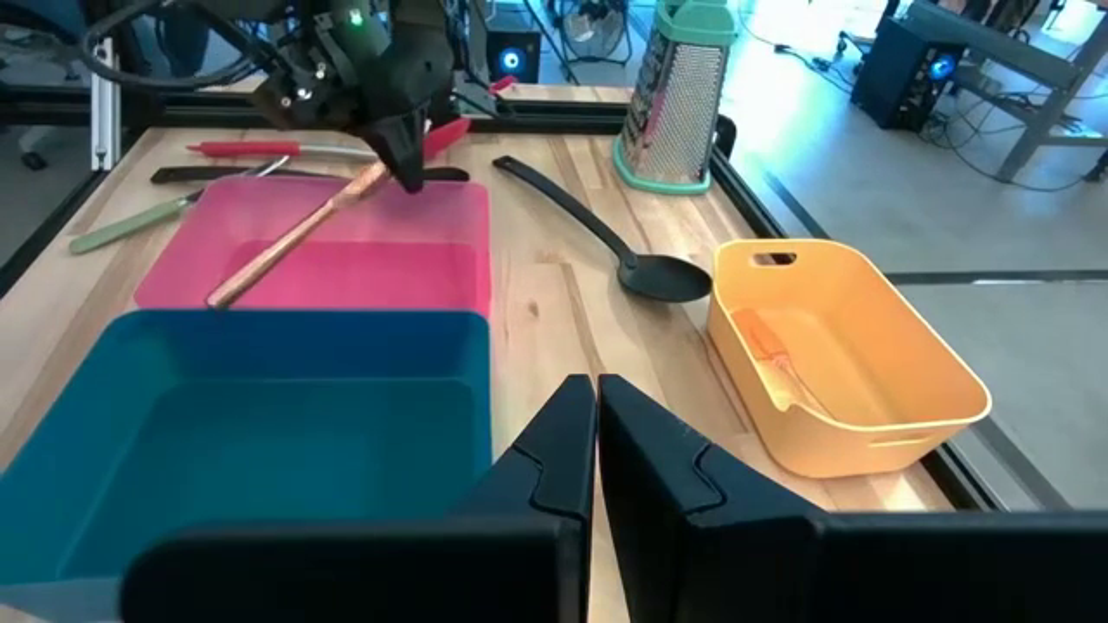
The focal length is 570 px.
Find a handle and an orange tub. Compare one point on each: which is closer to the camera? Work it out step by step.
Handle: at (506, 163), depth ≈ 68.9 cm
Orange tub: at (859, 390), depth ≈ 46.8 cm
Compare the depths: 46.8 < 68.9
Closer: orange tub
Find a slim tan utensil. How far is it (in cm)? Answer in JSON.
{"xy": [371, 175], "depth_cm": 44.2}
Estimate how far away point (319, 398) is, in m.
0.420
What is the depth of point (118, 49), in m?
0.647
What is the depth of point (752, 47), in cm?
408.4
